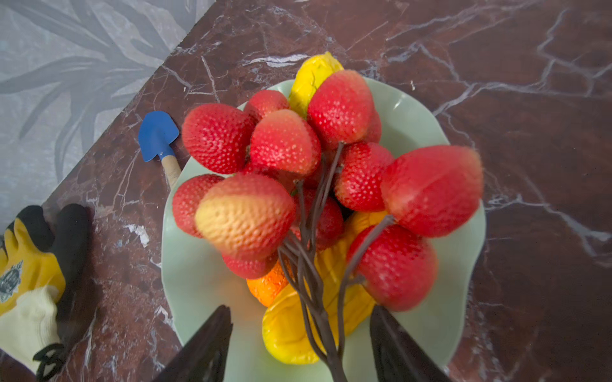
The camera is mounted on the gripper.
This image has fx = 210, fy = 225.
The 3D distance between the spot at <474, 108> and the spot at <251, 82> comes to 10.2 inches.
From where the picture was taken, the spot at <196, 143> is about 4.8 inches away.
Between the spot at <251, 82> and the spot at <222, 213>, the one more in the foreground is the spot at <222, 213>.
